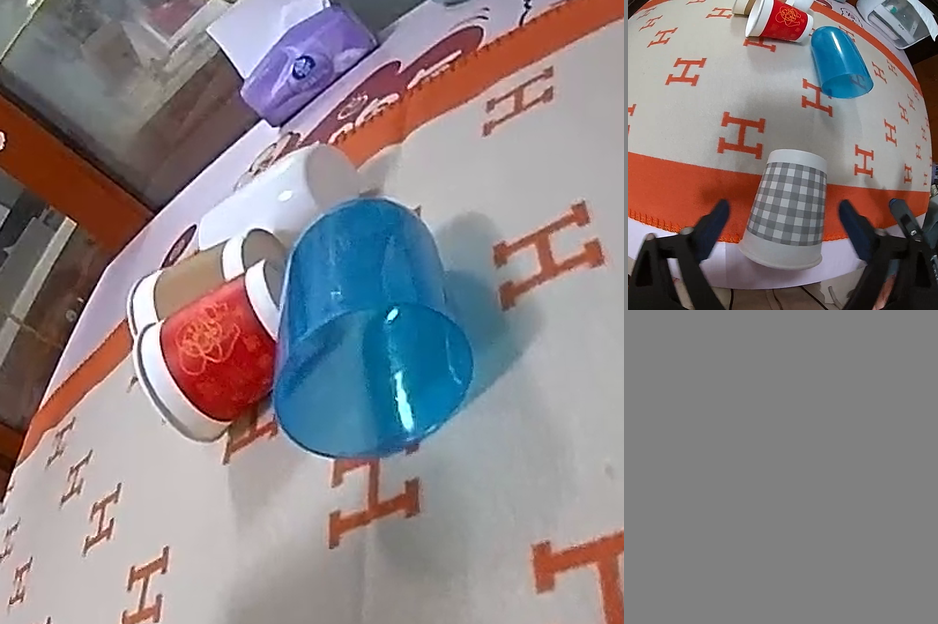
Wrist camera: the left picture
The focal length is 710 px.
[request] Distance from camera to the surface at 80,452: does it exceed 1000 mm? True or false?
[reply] false
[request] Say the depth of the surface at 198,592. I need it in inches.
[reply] Looks like 12.4 in.
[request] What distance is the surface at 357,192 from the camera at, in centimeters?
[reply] About 43.3 cm.
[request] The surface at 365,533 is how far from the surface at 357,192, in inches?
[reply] I'd say 9.4 in.
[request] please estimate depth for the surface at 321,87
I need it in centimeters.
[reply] Depth: 71.2 cm.
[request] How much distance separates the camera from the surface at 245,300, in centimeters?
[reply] Estimated at 33.4 cm.
